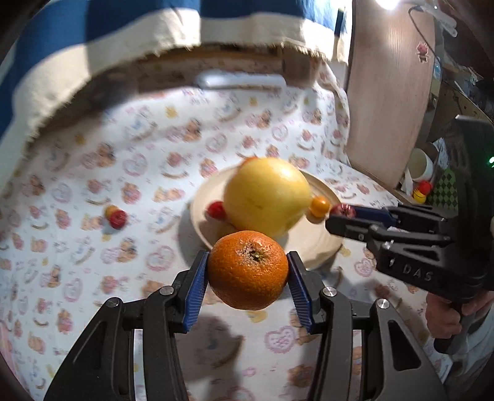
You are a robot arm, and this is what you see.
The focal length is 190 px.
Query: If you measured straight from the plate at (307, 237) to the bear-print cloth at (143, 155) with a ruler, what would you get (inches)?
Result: 9.7 inches
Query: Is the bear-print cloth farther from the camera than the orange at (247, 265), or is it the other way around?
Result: The bear-print cloth
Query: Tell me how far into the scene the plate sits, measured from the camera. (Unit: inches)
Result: 8.7 inches
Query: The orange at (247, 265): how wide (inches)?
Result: 1.8 inches
